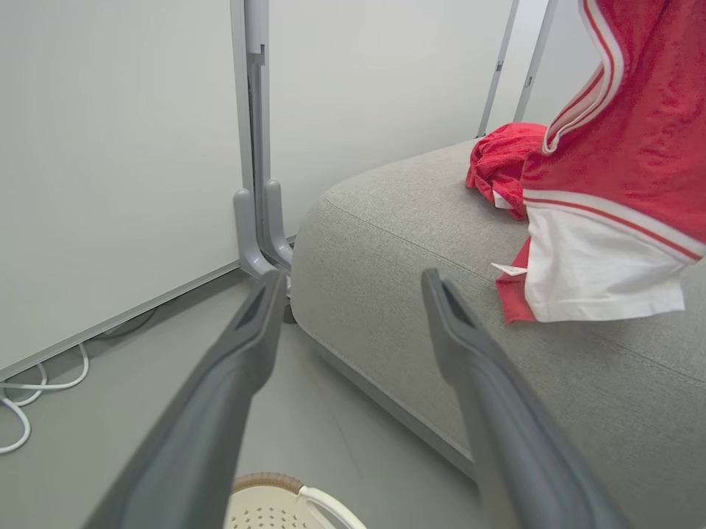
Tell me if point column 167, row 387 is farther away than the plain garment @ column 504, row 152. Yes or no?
yes
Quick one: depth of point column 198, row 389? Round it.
about 7 cm
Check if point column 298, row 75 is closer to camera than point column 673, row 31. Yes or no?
no
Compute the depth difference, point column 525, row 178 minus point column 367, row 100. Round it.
about -58 cm
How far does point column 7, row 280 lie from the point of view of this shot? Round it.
about 50 cm
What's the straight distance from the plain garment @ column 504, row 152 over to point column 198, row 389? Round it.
about 45 cm
